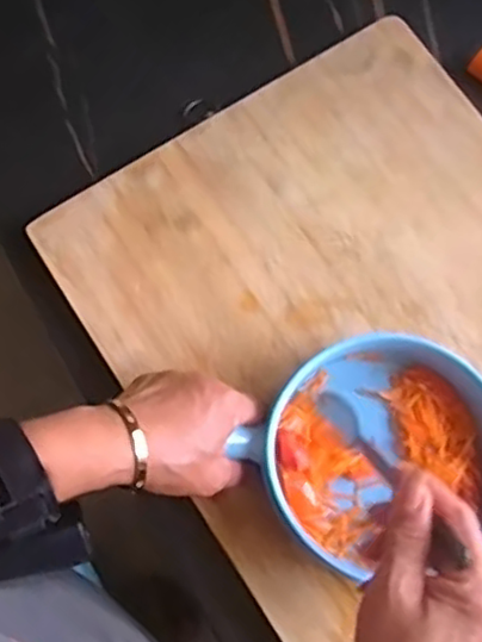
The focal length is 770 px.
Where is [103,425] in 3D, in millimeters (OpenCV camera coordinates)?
(-77, 59, 425)

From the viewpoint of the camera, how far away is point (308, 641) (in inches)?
19.79

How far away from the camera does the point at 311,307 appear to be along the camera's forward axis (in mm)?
556

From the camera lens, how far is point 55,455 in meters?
0.41

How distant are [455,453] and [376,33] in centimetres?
32.6

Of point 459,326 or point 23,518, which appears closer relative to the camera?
point 23,518

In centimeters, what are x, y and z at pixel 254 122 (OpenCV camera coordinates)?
(0.9, -15.1, 58.1)

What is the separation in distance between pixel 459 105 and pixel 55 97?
31.3 cm

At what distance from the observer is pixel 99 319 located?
1.749 ft

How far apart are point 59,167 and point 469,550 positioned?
0.38 m

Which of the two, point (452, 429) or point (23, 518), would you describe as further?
point (452, 429)

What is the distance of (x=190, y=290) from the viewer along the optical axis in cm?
54.5

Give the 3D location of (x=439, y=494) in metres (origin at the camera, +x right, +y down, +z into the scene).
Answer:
(0.099, 0.087, 0.403)

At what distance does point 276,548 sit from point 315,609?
44 millimetres

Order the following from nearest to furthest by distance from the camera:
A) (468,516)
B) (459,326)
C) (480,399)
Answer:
(468,516) → (480,399) → (459,326)

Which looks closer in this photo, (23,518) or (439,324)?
(23,518)

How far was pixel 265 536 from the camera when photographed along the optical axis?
0.51 meters

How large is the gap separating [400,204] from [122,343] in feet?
0.76

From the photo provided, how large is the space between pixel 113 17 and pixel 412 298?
32.4 centimetres

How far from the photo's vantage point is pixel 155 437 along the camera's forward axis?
1.428 ft

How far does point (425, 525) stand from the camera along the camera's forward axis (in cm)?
39.8

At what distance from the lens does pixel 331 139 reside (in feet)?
1.92

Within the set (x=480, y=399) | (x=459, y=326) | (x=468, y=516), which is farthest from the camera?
(x=459, y=326)
